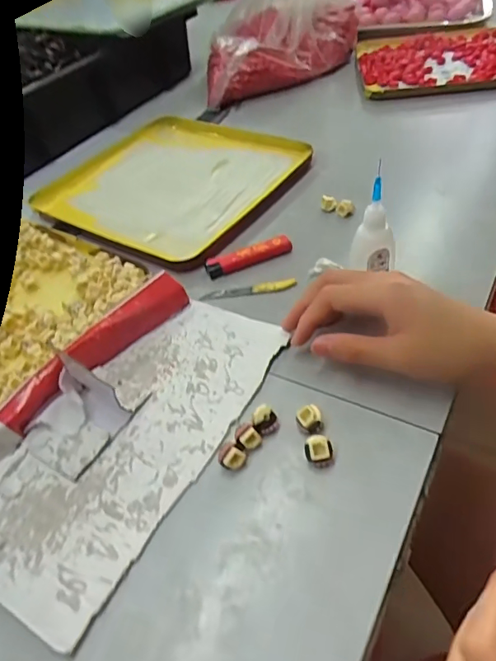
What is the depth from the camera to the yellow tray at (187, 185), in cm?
53.8
